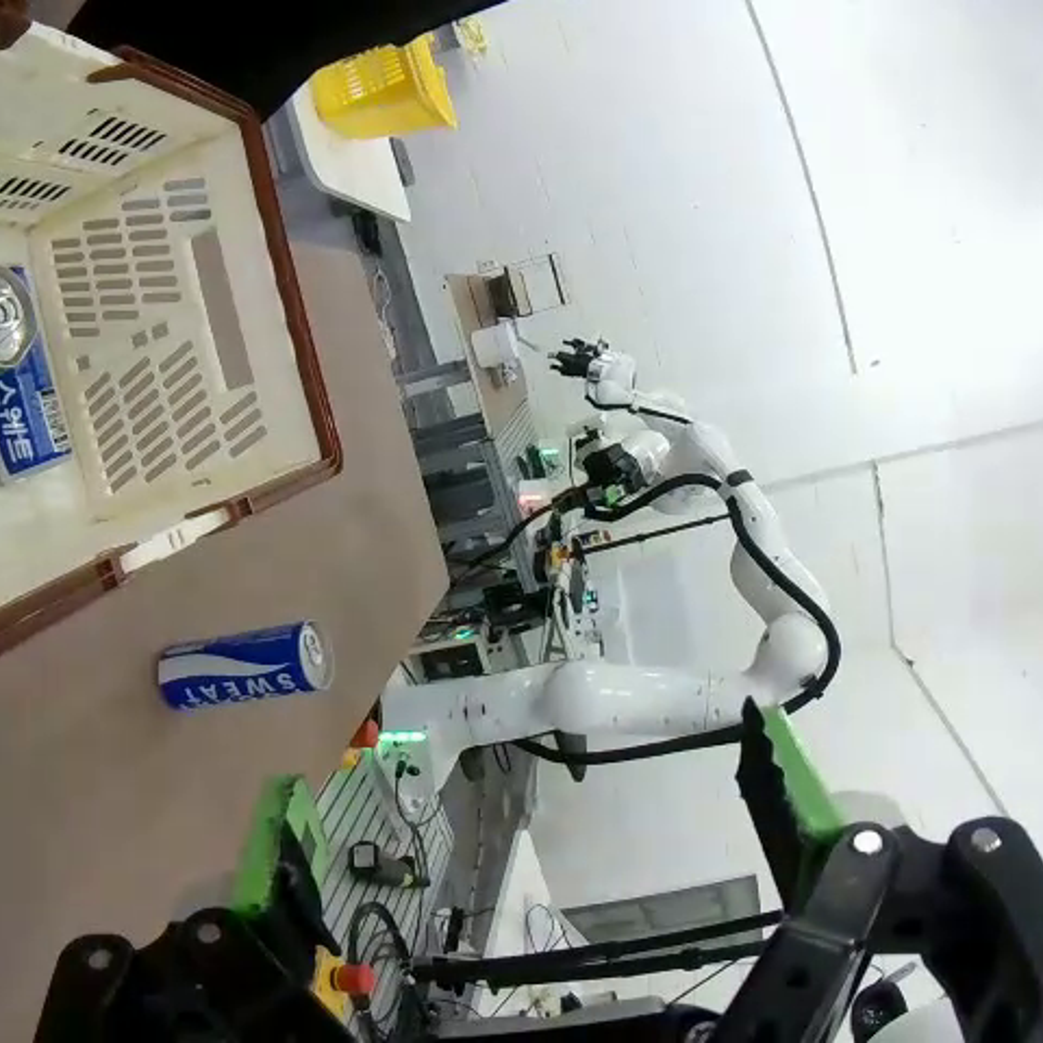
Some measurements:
Which direction, right or left, would you tug the basket seen at (157, 327) to get it nearer the middle of the image?
=> right
Would the basket seen at (157, 327) be left of centre in a horizontally flipped copy of this image?
=> no
